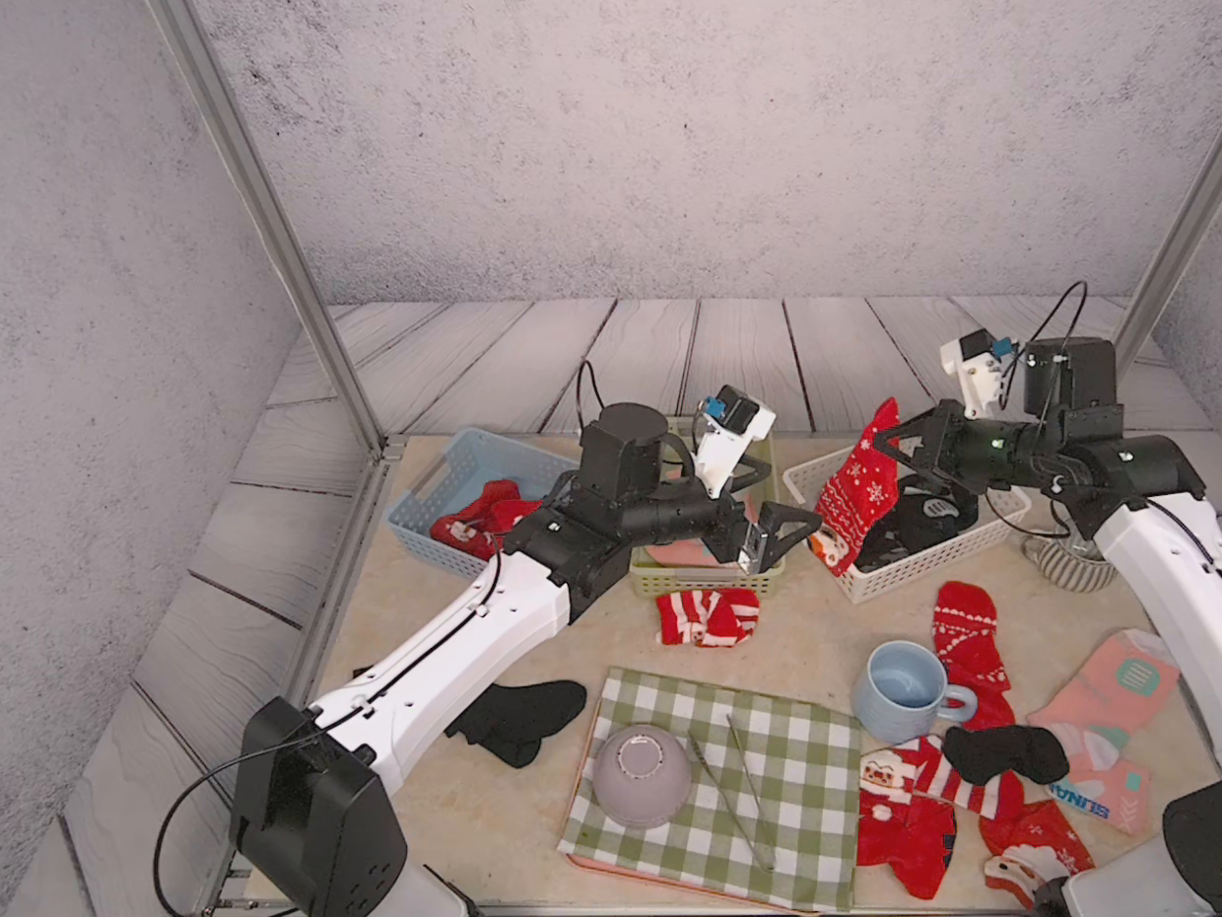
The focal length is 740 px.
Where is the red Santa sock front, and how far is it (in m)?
(1025, 839), 0.806 m
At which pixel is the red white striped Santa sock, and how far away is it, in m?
(980, 754), 0.876 m
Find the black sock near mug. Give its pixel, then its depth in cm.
(1039, 752), 85.8 cm
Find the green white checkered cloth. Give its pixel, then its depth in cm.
(772, 806), 85.0 cm
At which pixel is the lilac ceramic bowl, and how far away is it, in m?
(643, 771), 0.810 m
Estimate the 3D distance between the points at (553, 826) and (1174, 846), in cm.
60.2
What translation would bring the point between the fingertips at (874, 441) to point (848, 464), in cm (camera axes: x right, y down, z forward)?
-1.8, 2.3, 3.6
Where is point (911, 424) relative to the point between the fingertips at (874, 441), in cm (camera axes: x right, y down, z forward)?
2.5, -1.4, -3.9
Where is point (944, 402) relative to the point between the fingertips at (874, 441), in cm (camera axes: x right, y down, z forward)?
3.8, -2.8, -9.6
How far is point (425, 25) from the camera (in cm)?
81.7
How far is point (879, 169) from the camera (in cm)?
94.0
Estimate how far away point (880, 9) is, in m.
0.805
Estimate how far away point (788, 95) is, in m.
0.876
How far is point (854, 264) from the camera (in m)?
1.043
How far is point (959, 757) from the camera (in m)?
0.876
